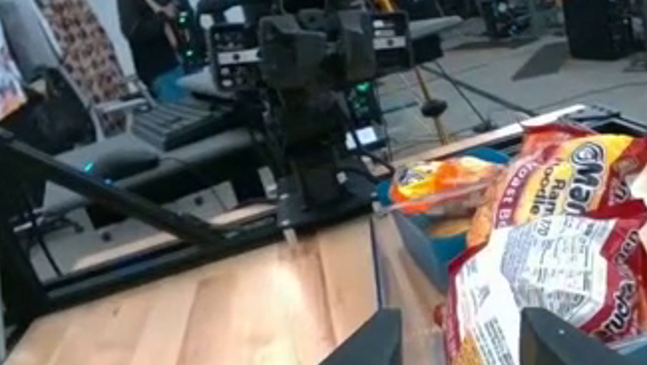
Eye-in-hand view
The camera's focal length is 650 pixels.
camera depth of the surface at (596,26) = 4.185 m
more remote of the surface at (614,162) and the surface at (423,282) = the surface at (423,282)
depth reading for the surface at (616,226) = 0.314 m
